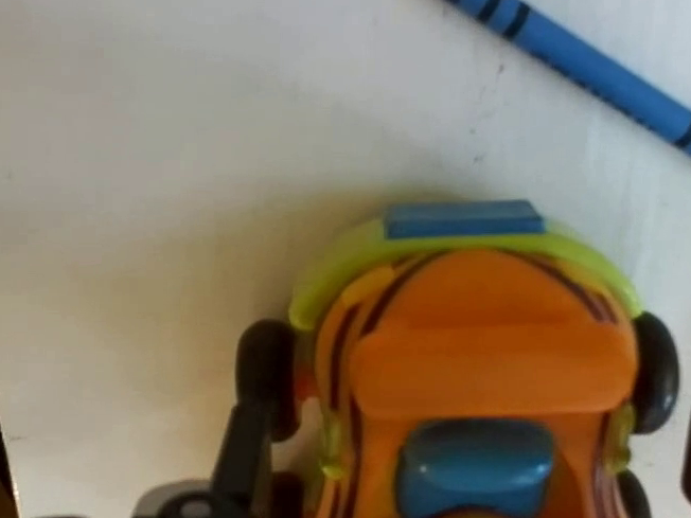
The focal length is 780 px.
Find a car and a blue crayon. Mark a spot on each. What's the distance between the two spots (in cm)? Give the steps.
Car: pixel (492, 369), depth: about 14.2 cm
Blue crayon: pixel (587, 67), depth: about 16.2 cm
Offset across the image: about 6.6 cm
Depth offset = 16.2 - 14.2 = 2.0 cm
Distance = sqrt(offset across the image^2 + depth offset^2) = sqrt(6.6^2 + 2.0^2) = 6.9 cm
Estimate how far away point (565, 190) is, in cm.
17.7
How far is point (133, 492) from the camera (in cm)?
20.9
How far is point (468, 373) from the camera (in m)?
0.14
